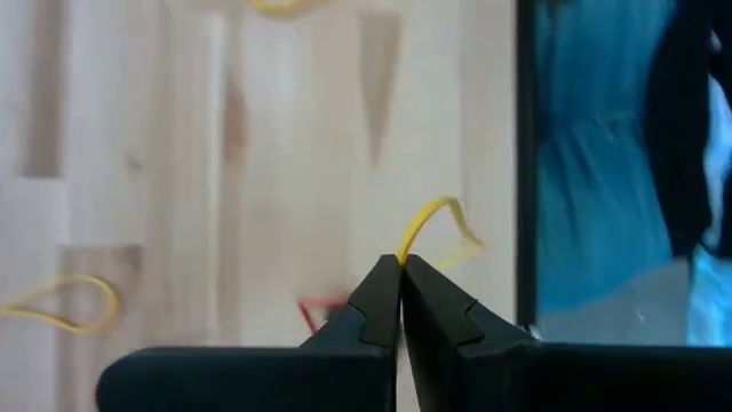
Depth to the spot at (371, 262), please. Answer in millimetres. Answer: ~270 mm
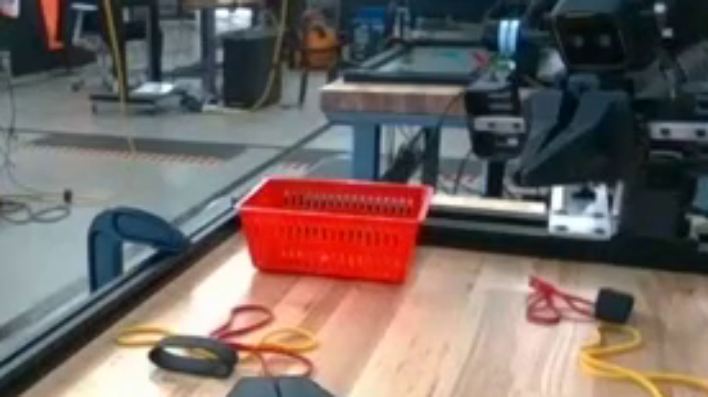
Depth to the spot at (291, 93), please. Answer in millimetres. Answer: ~5722 mm
